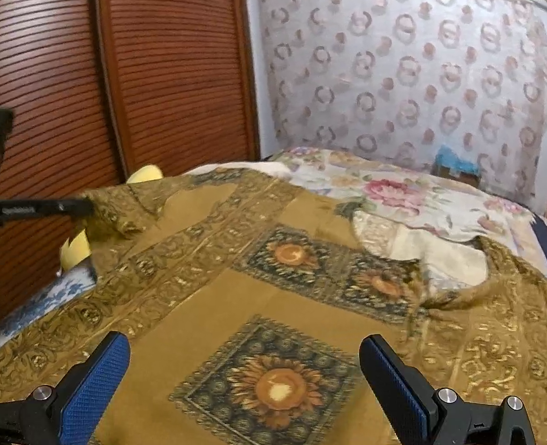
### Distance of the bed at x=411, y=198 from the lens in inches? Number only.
41.9

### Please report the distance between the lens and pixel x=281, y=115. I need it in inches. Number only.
86.1

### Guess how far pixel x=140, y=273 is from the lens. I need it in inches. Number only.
9.9

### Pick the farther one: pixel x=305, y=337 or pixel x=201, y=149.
pixel x=201, y=149

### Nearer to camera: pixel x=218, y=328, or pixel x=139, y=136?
pixel x=218, y=328

